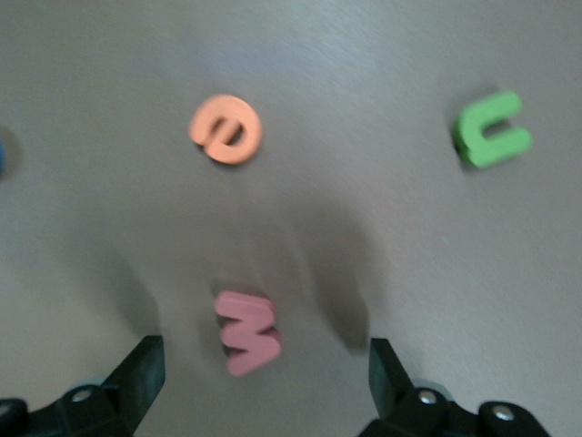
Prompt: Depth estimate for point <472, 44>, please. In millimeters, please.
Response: 137 millimeters, roughly.

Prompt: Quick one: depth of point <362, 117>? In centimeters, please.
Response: Around 14.2 centimeters.

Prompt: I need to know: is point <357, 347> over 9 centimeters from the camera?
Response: Yes.

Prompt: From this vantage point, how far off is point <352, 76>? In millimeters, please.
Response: It's roughly 140 millimeters from the lens.

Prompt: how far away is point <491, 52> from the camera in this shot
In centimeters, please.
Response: That's 13.7 centimeters.

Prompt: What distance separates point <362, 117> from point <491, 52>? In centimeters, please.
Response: Straight line: 5.6 centimeters.

